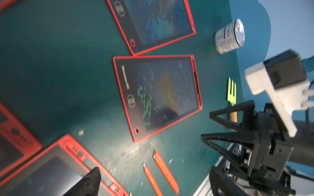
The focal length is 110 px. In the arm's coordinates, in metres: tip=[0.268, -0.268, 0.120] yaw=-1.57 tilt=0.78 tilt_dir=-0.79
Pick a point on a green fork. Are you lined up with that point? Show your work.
Green fork: pixel (231, 92)
Going straight down, the gripper lands at: (118, 142)
Gap right in the picture ≈ 0.421 m
Gap up in the picture ≈ 0.118 m
Picture right, in the arm's axes = (cos(yaw), sin(yaw)) = (cos(-1.57), sin(-1.57)) = (0.001, -1.000)
Picture up, in the arm's axes = (-sin(yaw), cos(yaw)) = (1.000, 0.001)
Move = gap right × picture right + gap up × picture up = 0.421 × (0.001, -1.000) + 0.118 × (1.000, 0.001) = (0.118, -0.421) m
Goal = tip + move = (0.268, -0.268) + (0.118, -0.421) = (0.386, -0.689) m
Length of the move = √(0.118² + (-0.421)²) = 0.437 m
Lined up (within 0.02 m)? 0.437 ≥ 0.02, so no
